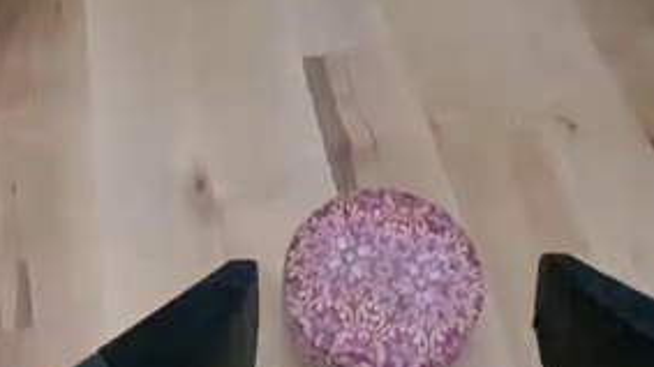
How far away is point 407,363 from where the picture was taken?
21.8 cm

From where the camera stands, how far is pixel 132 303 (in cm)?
26.7

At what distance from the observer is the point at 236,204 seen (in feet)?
0.95

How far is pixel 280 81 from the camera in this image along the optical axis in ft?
1.05

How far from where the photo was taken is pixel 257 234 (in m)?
0.28

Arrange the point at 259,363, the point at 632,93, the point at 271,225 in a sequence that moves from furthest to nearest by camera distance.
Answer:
the point at 632,93, the point at 271,225, the point at 259,363

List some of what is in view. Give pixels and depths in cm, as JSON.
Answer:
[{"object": "small round pink patterned tin", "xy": [382, 287], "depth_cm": 22.8}]

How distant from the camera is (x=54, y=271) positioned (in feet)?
0.90

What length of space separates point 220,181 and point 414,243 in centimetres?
9.2

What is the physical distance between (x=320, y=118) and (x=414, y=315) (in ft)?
0.37

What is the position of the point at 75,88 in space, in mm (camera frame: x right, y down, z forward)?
(-107, -40, 316)

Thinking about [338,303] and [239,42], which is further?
[239,42]

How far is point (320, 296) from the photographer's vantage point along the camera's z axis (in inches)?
8.88

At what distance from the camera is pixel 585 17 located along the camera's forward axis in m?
0.34

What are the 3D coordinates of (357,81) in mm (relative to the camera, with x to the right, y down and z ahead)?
(13, -44, 321)

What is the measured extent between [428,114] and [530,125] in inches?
1.66

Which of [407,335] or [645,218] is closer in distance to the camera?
[407,335]
